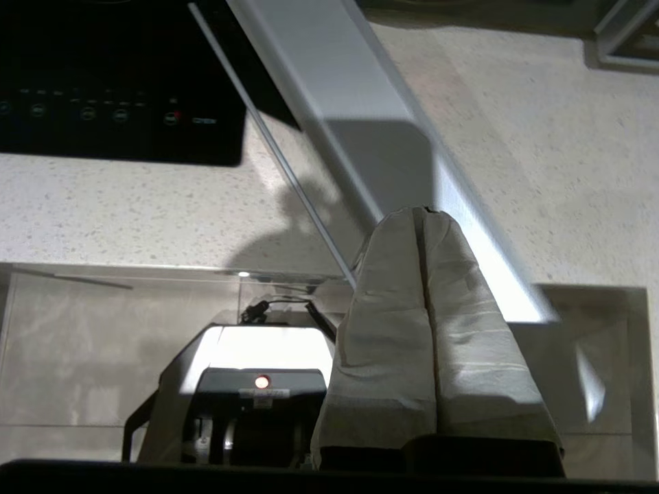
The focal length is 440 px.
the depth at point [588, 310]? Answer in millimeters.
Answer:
403mm.
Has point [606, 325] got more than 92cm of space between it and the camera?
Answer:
No.
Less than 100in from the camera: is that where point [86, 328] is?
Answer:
Yes.
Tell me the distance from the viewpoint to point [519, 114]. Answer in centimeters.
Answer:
41.2cm.
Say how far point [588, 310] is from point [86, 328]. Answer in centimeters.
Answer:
113.5cm.
